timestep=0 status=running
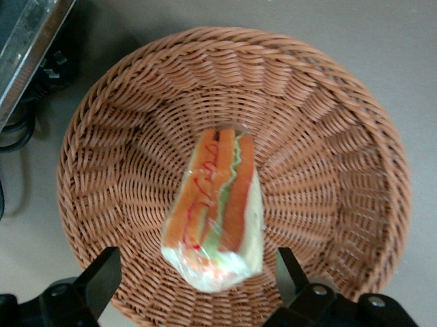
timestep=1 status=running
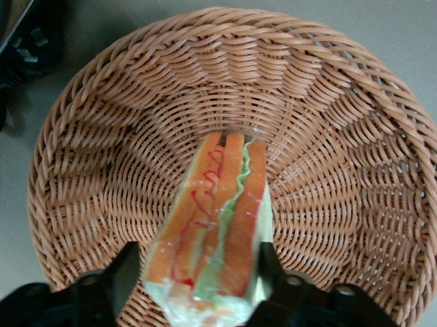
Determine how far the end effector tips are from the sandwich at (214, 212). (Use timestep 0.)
around 2.8 cm
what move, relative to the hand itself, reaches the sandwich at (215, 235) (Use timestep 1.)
0.9 cm right, then 2.1 cm up, then 2.3 cm back
